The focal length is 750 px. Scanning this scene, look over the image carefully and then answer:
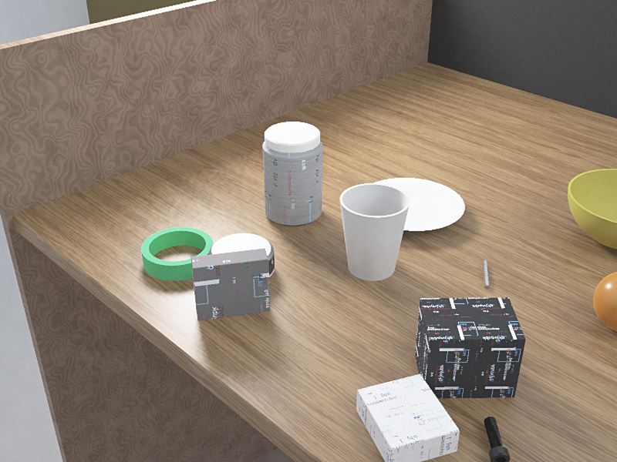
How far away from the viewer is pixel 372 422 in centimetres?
72.9

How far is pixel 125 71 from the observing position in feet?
3.81

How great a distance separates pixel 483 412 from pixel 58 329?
0.78m

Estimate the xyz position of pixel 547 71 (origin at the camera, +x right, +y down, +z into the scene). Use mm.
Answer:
(479, -318, 1494)

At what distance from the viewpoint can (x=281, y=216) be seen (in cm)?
107.6

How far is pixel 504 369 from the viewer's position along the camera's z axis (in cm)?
76.7

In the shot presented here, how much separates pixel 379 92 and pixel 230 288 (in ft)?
2.59

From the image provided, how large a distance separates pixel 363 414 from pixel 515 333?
17.4 centimetres

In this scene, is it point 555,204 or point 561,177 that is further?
point 561,177

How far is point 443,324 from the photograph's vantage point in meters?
0.77

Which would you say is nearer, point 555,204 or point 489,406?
point 489,406

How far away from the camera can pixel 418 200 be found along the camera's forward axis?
114.5 cm

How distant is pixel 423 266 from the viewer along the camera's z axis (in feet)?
3.28

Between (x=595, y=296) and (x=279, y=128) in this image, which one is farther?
(x=279, y=128)

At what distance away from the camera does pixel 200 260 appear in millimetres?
874

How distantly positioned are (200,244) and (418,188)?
35.6 cm

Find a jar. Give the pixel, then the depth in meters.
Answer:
(292, 173), 1.036 meters

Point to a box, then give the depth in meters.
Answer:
(406, 420), 0.721 meters

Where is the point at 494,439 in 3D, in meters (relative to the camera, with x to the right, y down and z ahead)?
(0.180, 0.201, 0.721)
